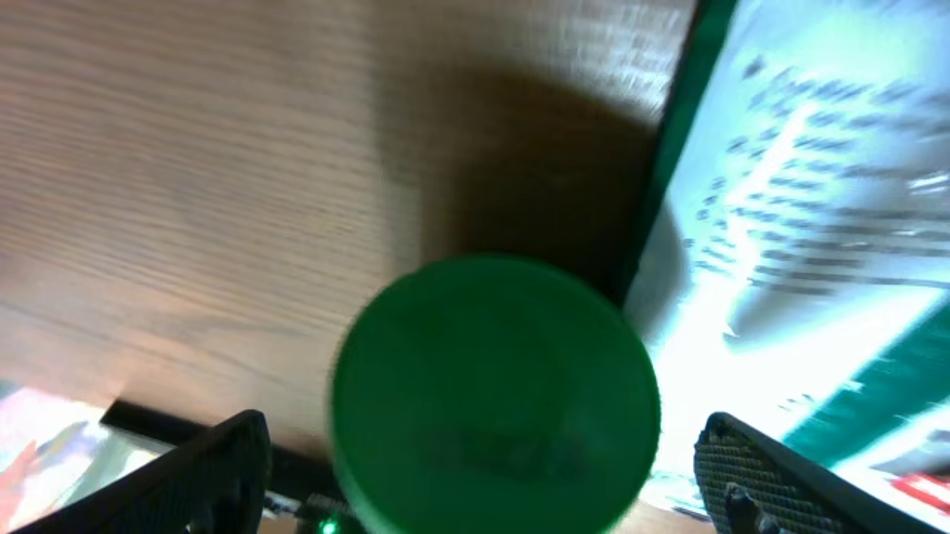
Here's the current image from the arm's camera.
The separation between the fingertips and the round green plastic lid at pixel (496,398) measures 1.3 cm.
